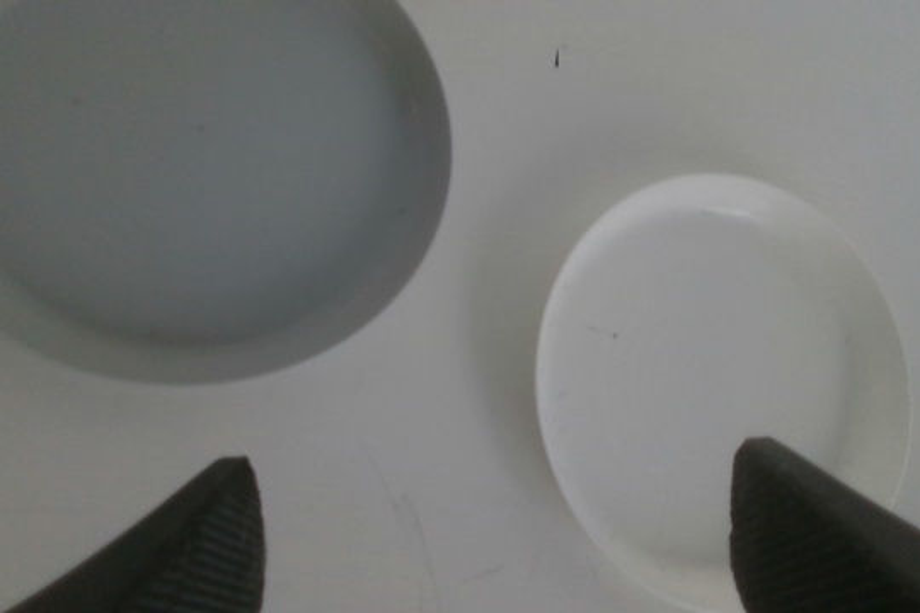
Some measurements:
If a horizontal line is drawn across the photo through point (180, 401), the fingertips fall below it.
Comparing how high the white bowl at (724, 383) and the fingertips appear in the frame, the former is higher.
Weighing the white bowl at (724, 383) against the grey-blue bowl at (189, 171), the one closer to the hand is the grey-blue bowl.
